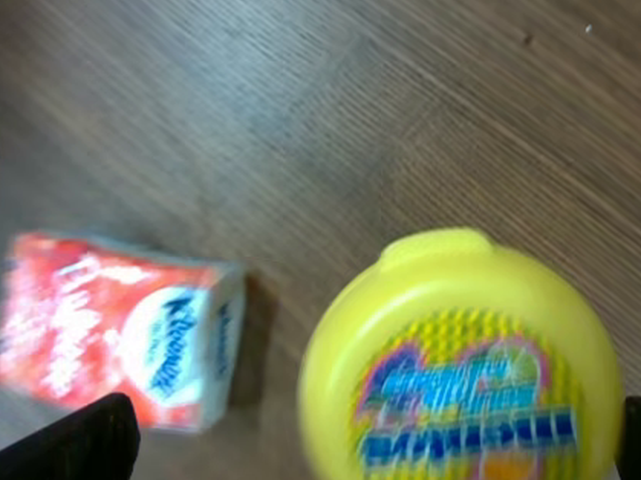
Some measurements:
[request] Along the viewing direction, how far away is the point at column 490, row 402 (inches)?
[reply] 3.0 in
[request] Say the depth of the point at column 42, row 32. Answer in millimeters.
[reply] 197 mm
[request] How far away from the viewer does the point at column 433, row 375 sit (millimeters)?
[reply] 77 mm
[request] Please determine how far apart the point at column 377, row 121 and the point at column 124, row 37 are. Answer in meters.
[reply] 0.099 m
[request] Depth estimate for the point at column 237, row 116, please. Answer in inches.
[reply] 7.2 in
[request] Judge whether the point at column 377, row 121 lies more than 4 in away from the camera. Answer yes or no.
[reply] yes
